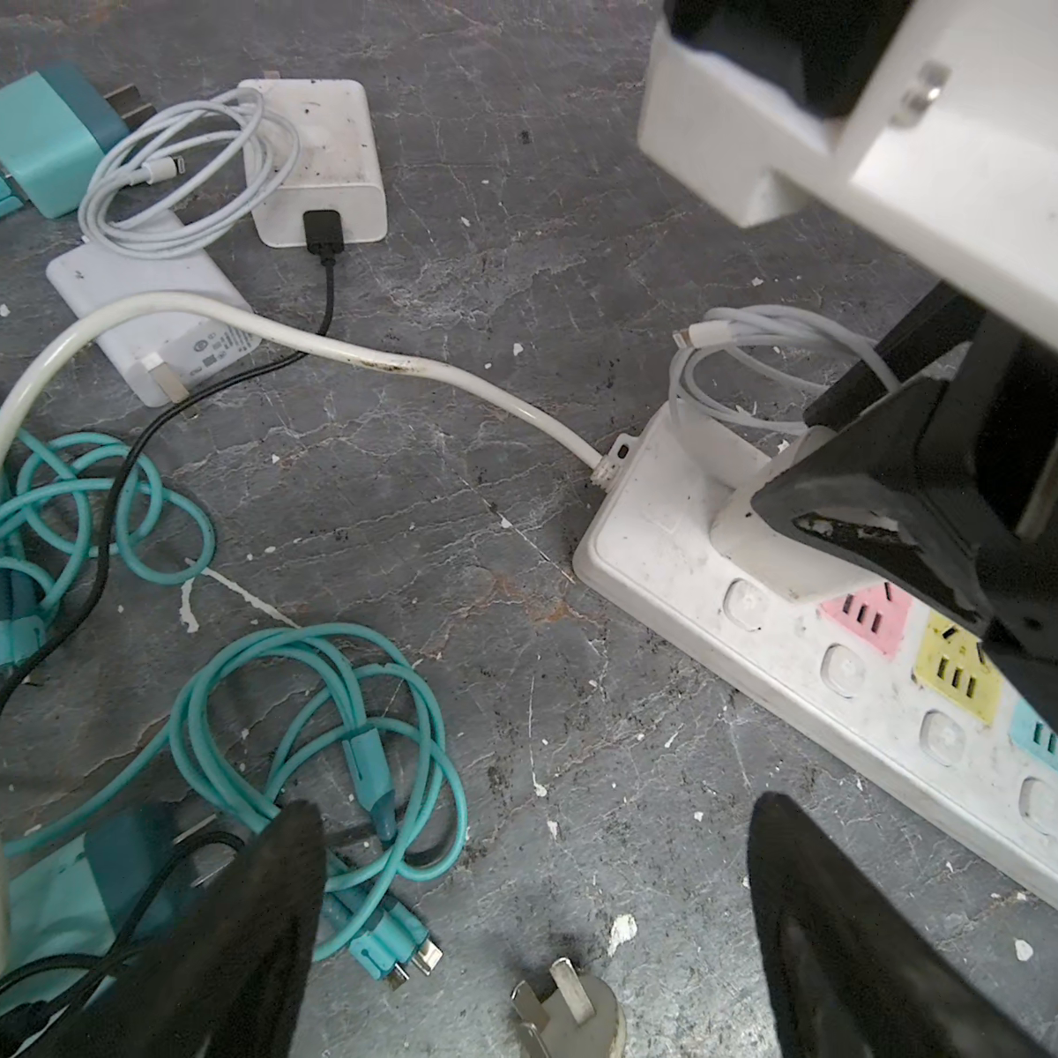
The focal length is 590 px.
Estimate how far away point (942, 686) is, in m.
0.223
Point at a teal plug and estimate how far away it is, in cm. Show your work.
Position in the image: (48, 138)
Edge pixels: (4, 171), (99, 93)
Apparent size = sqrt((99 - 4)^2 + (171 - 93)^2) = 123 px
Physical size ≈ 4.8 cm
Depth = focal length * physical size / apparent size = 590 * 4.8 / 123 = 23.0 cm
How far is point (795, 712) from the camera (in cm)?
22.3
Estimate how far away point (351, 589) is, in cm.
22.3
